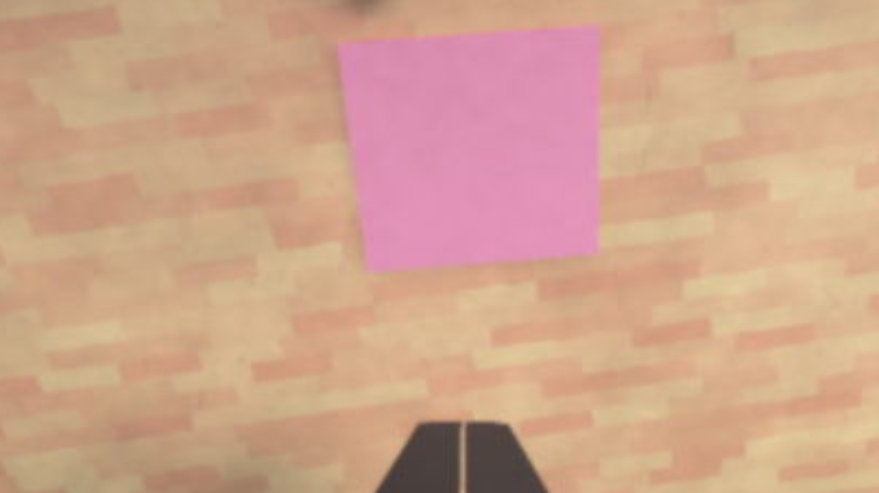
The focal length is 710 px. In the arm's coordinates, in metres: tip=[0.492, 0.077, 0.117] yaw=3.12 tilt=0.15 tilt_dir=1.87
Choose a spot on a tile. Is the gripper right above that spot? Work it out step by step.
Tile: pixel (474, 145)
Spot straight below the gripper: (449, 147)
Offset right in the picture: about 0.009 m
Offset up in the picture: about 0.001 m
Picture right, in the arm's axes = (cos(yaw), sin(yaw)) = (cos(3.12), sin(3.12)) = (-1.000, 0.022)
Picture up, in the arm's axes = (-sin(yaw), cos(yaw)) = (-0.022, -1.000)
Move = offset right * picture right + offset up * picture up = 0.009 * (-1.000, 0.022) + 0.001 * (-0.022, -1.000) = (-0.009, -0.001) m
Goal = tip + move = (0.492, 0.077) + (-0.009, -0.001) = (0.483, 0.076) m
Distance to move = sqrt((-0.009)^2 + (-0.001)^2) = 0.009 m
Lined up (within 0.02 m)? 0.009 < 0.02, so yes
